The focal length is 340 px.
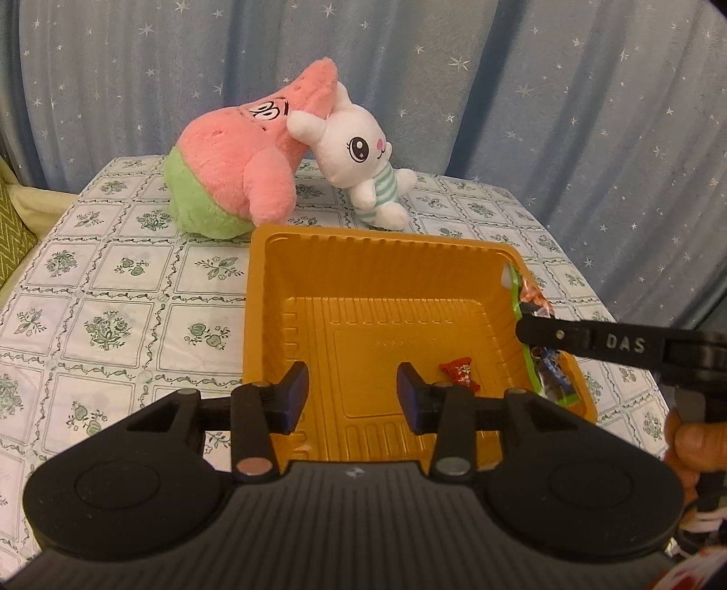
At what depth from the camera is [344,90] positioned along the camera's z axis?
1.242ft

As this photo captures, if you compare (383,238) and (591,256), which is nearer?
(383,238)

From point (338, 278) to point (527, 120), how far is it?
0.57 metres

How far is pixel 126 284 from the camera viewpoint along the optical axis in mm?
290

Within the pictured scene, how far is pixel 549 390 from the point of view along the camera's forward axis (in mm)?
190

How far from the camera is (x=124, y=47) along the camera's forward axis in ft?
1.55

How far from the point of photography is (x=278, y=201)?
11.60 inches

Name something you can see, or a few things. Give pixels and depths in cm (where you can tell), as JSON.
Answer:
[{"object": "snack packet", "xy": [550, 368], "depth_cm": 19.2}, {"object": "pink star plush", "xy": [236, 173], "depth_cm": 29.9}, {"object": "orange plastic tray", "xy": [273, 291]}, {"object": "small red candy", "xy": [460, 373], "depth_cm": 28.3}, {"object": "white bunny plush", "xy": [359, 159], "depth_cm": 35.8}, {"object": "blue starred curtain", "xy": [500, 91], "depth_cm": 56.1}]

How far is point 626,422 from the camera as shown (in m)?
0.29

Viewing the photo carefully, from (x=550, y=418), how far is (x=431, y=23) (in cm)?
60.2

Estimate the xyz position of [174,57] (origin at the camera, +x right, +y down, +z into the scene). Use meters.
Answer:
(-0.376, -0.481, 0.511)

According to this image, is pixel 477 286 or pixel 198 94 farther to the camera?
pixel 198 94

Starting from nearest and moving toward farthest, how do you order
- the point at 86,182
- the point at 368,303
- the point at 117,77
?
the point at 368,303 < the point at 117,77 < the point at 86,182

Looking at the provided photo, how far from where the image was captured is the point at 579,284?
17.84 inches

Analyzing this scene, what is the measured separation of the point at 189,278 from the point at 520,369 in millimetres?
342

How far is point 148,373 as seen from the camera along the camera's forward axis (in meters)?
0.24

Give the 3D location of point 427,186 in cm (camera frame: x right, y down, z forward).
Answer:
(12.9, -18.0, 57.5)

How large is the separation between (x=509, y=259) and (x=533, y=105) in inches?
17.97
